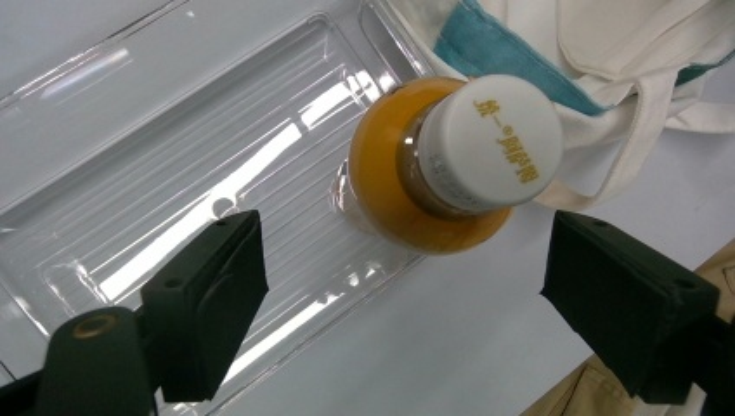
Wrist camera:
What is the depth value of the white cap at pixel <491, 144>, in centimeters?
About 8.1cm
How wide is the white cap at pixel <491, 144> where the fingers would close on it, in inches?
About 1.3in
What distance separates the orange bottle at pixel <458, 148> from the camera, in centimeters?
About 8.1cm
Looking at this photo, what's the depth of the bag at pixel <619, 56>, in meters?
About 0.223m
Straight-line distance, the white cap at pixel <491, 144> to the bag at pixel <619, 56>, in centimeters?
About 20.4cm
